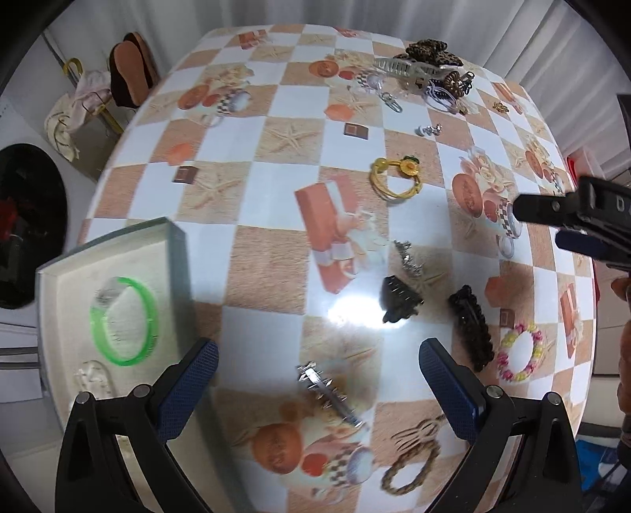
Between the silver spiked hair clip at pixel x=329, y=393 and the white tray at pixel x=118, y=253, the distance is 22.6 centimetres.
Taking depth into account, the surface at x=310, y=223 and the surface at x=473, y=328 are 16.8 centimetres apart.
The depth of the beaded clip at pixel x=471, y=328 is 17.6 centimetres.
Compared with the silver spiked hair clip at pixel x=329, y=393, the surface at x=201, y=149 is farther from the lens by 3.8 centimetres.
